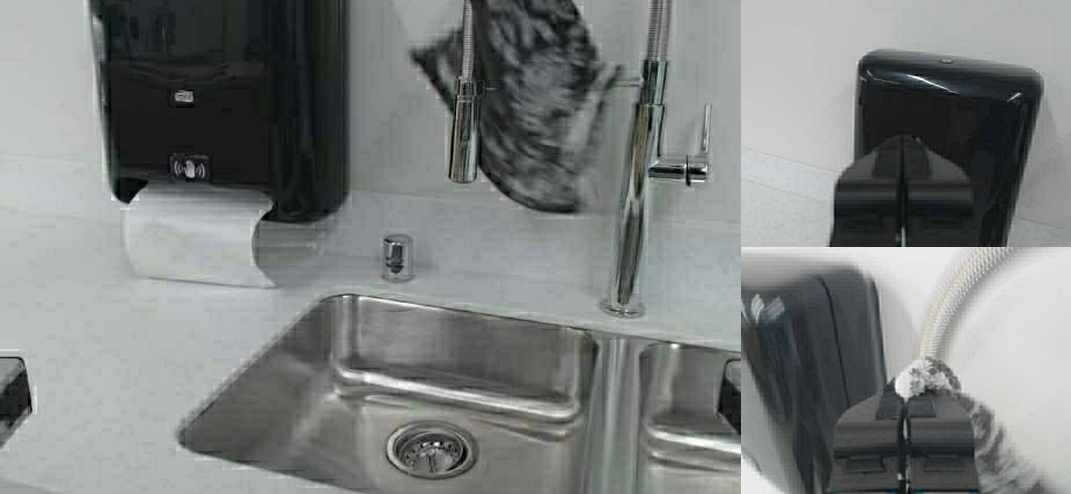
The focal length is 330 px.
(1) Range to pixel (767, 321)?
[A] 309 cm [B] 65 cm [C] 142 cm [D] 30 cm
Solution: D
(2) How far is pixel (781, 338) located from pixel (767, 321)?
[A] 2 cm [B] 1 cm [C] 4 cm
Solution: A
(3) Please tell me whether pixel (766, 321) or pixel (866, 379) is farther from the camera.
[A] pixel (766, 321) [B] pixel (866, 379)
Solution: B
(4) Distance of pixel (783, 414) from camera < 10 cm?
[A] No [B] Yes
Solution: A
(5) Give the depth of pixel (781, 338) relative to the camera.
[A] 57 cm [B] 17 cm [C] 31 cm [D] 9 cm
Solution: C
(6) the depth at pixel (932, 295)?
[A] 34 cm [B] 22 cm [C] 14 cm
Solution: A
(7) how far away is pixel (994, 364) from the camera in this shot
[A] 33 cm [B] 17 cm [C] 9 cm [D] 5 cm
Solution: A
